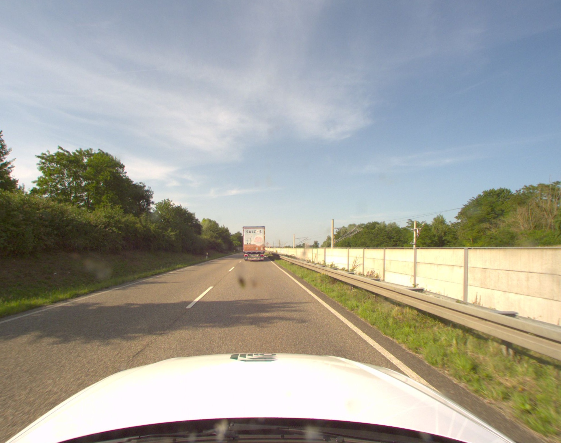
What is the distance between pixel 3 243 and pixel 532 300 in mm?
22593

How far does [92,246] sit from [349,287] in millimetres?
18242

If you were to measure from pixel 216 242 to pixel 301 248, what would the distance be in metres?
23.0

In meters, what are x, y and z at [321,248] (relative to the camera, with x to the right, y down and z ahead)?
(5.89, 4.16, 43.43)

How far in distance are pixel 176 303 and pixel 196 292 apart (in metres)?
2.01

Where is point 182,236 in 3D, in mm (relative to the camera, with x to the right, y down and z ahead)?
(-15098, 2270, 40992)

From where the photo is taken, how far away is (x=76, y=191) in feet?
120

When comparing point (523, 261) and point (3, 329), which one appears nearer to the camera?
point (3, 329)

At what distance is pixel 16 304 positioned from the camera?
21.6 feet

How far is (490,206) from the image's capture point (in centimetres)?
8648

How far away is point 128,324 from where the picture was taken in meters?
5.37

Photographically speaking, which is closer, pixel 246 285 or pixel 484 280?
pixel 246 285

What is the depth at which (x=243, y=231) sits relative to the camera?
31.8 meters

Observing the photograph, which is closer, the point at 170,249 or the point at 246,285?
the point at 246,285

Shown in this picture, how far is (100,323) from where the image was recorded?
17.4 ft

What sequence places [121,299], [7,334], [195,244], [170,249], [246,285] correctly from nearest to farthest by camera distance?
[7,334] < [121,299] < [246,285] < [170,249] < [195,244]

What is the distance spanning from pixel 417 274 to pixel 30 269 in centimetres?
2371

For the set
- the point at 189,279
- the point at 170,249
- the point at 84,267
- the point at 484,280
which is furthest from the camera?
the point at 170,249

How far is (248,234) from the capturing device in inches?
1248

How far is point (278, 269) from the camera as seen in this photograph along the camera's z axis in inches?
831

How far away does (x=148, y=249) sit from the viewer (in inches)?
1123

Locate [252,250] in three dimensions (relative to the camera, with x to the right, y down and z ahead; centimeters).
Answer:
(-337, 327, 3179)

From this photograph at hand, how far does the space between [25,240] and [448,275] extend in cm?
2323
